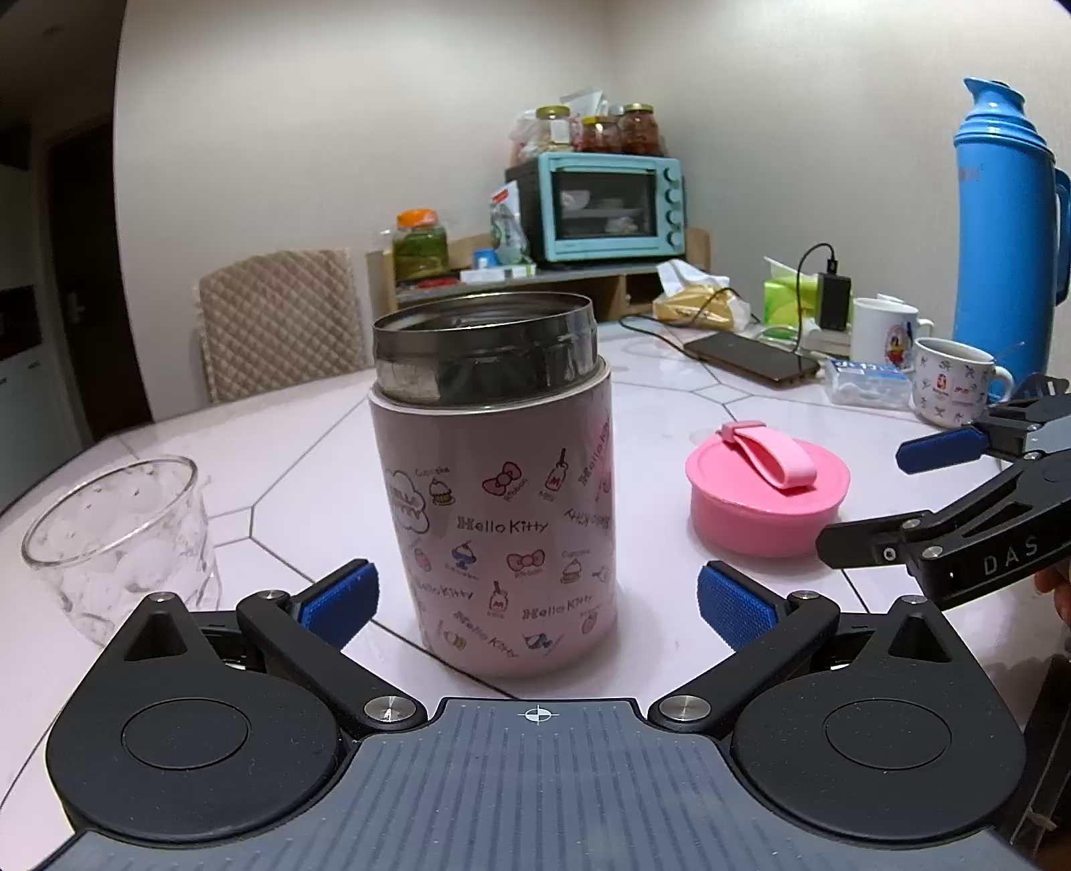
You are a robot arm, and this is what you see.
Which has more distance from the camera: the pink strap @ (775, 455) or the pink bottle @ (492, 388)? The pink strap
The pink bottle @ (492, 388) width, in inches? Around 3.0 in
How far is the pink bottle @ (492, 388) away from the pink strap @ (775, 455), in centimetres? Around 15.7 cm
